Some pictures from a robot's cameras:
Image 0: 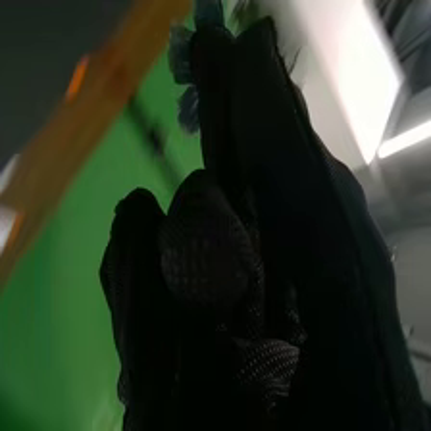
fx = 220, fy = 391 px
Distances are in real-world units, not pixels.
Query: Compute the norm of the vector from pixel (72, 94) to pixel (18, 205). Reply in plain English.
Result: My estimate is 105 mm.
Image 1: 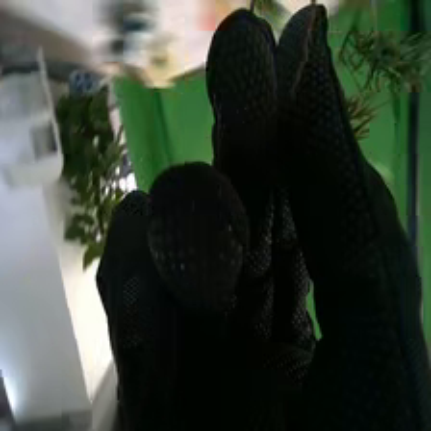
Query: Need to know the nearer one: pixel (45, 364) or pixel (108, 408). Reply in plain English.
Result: The nearer one is pixel (45, 364).
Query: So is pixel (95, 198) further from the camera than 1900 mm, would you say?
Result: yes
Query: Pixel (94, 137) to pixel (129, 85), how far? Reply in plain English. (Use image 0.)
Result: Just about 76 mm.
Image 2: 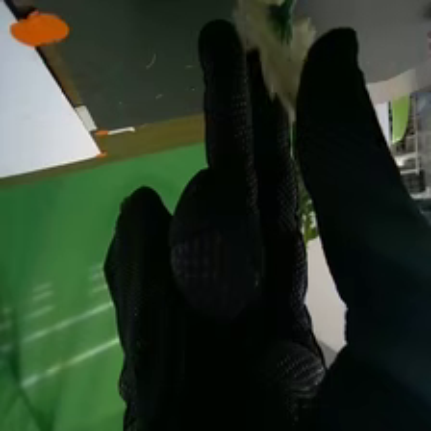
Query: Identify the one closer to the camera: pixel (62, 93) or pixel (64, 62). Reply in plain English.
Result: Pixel (64, 62) is closer.
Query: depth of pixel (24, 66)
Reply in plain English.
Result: About 105 mm.
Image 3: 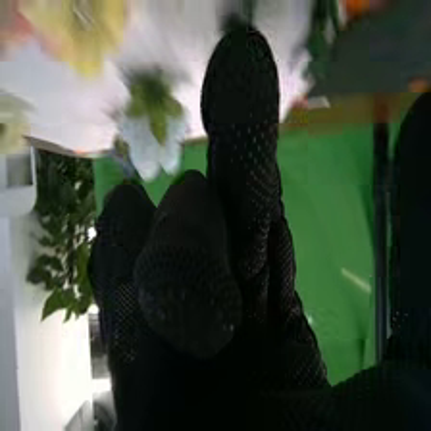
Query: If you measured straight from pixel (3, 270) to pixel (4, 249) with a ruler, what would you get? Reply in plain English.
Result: ~121 mm
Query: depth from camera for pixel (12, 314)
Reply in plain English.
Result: About 2163 mm from the camera.
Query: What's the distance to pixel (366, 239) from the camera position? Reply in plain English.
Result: Roughly 1123 mm.
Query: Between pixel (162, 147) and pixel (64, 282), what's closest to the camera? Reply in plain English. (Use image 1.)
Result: pixel (162, 147)
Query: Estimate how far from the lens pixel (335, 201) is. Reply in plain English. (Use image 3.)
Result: Maybe 1106 mm.
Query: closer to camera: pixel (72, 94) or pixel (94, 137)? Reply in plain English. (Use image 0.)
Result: It looks like pixel (72, 94) is nearer.
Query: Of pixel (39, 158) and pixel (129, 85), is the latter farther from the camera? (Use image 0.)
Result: yes
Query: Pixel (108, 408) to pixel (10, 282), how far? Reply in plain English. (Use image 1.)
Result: Roughly 1483 mm in a straight line.
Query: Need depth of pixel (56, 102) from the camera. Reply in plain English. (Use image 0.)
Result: I'd estimate 238 mm.
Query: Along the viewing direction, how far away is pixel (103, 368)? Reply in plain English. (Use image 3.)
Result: It's about 3385 mm away.
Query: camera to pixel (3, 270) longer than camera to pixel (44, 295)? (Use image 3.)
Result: no
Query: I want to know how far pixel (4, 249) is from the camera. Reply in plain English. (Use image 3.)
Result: The depth is 2139 mm.
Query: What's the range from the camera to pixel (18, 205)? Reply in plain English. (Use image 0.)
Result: 266 mm.
